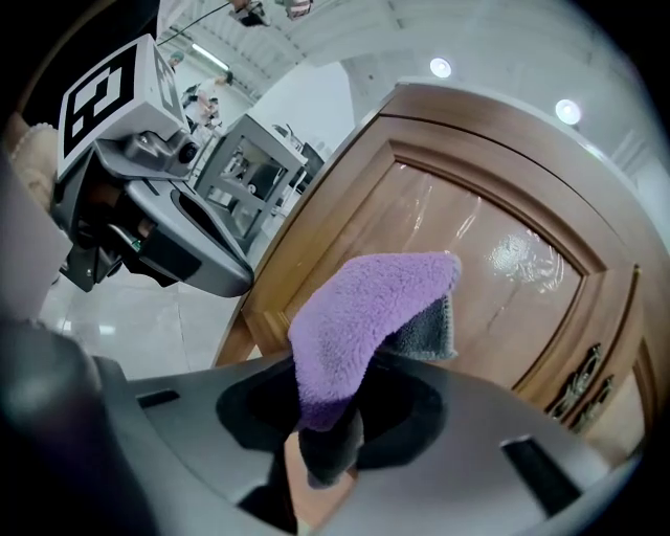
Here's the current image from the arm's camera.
Which sits further from the lens, the point at x=442, y=267 or the point at x=342, y=186?
A) the point at x=442, y=267
B) the point at x=342, y=186
Answer: B
Is the point at x=315, y=228 at a shallower depth than the glossy door panel @ x=472, y=273?
A) Yes
B) No
Answer: B
What depth would a depth sensor at the camera report for the point at x=365, y=349?
A) 6cm
B) 3cm
Answer: A
Depth of the point at x=245, y=224 from the viewer?
A) 430cm
B) 210cm
C) 102cm
Answer: C
How far from the camera would you say the point at x=388, y=223 is?
A) 47cm
B) 5cm
C) 11cm
D) 23cm
Answer: C
